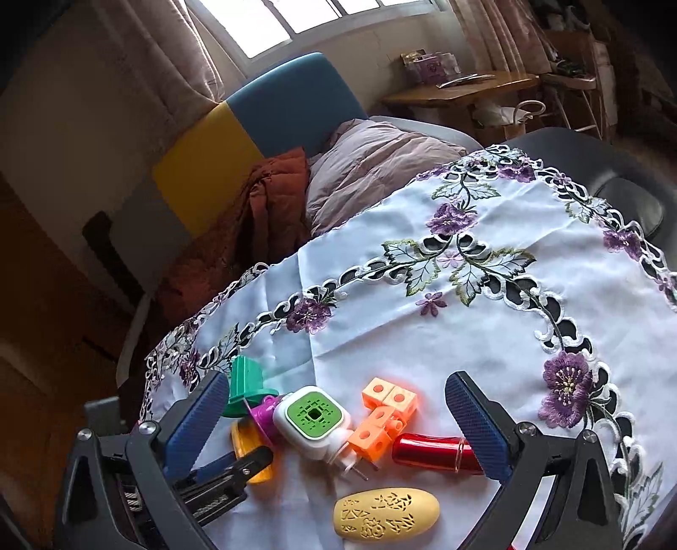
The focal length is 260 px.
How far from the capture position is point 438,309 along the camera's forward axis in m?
0.229

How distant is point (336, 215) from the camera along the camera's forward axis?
49.2 centimetres

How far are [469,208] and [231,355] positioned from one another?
367 mm

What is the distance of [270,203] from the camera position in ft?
1.841

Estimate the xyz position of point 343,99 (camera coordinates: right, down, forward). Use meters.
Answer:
(0.023, -0.653, 0.684)

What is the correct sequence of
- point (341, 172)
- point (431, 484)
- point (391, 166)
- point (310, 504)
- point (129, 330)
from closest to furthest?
point (431, 484) → point (310, 504) → point (391, 166) → point (341, 172) → point (129, 330)

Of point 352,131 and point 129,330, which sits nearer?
point 352,131

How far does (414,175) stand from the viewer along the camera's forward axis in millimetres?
424

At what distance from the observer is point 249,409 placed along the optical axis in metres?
0.216

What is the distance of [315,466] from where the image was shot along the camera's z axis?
0.188 meters

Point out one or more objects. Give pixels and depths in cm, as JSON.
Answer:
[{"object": "grey cushion", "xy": [377, 165], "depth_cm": 46.5}, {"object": "red cylinder", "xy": [432, 453], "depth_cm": 14.0}, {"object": "sofa", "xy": [271, 127], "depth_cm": 69.6}, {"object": "green-and-white plug", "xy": [315, 417], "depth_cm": 18.2}, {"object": "wooden side table", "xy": [461, 91], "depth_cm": 55.1}]

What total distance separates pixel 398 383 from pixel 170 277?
79.3cm

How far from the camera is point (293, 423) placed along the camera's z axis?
17.3 centimetres

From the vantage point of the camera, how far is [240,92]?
640 mm

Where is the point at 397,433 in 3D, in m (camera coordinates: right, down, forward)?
(0.043, 0.098, 0.164)

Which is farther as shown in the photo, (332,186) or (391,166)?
(332,186)

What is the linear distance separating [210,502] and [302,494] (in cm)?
9.8

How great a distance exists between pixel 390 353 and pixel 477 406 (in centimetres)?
14.7
